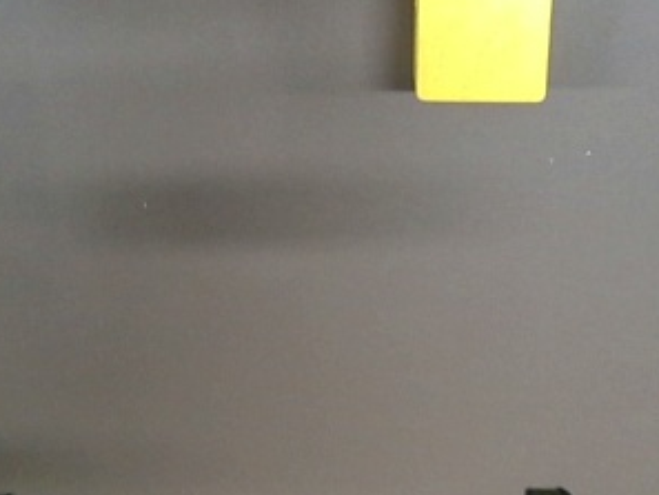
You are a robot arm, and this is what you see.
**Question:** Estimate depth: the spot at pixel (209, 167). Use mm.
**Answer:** ~399 mm.

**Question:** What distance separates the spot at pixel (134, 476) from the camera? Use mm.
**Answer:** ~466 mm.

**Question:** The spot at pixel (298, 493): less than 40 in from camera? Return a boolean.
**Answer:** True

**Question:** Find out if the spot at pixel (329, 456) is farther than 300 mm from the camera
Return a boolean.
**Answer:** True

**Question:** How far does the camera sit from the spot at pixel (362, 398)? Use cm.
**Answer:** ~43.7 cm.

